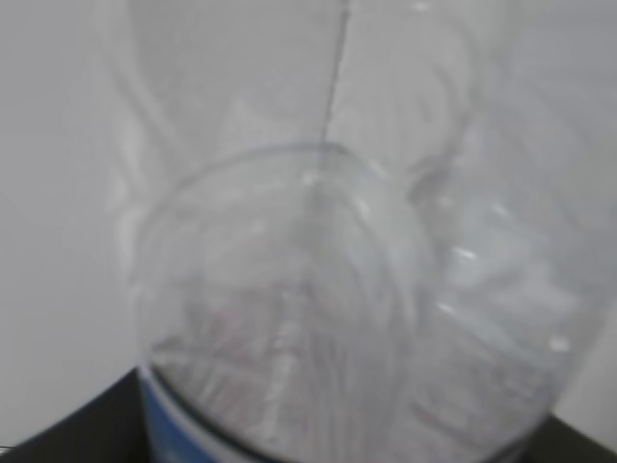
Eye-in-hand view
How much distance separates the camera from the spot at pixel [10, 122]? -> 22.8 centimetres
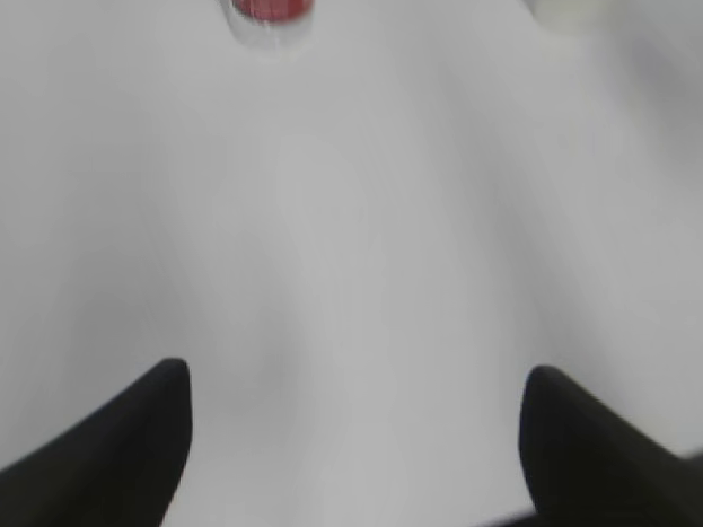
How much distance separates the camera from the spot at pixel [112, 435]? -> 8.3 centimetres
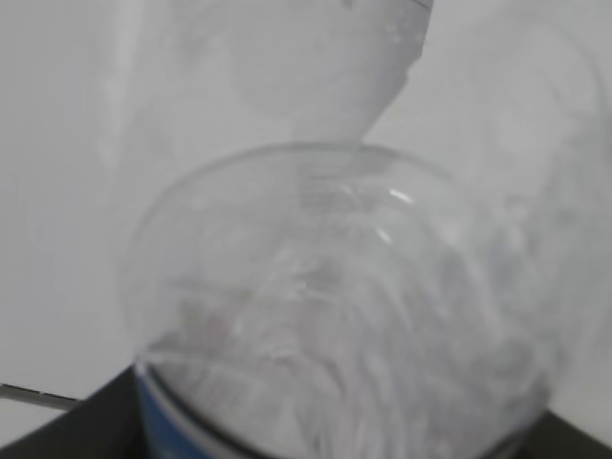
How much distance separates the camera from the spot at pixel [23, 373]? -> 25.7 centimetres
